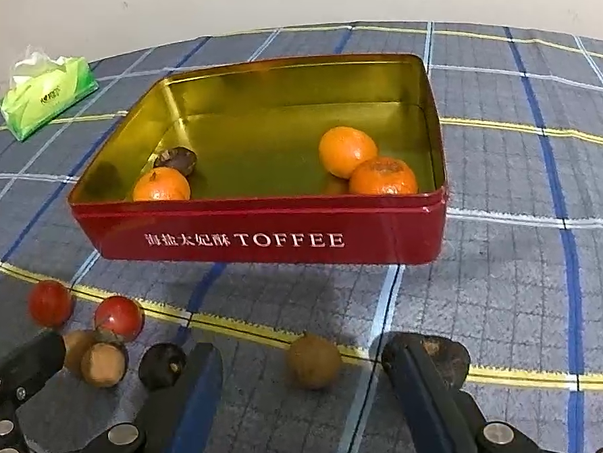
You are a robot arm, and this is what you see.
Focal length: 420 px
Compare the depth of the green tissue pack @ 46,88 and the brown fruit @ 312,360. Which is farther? That's the green tissue pack.
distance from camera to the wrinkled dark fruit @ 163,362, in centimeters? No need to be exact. 19 centimeters or so.
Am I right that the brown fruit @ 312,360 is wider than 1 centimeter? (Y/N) Y
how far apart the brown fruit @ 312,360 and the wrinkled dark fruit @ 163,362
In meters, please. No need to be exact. Just about 0.07 meters.
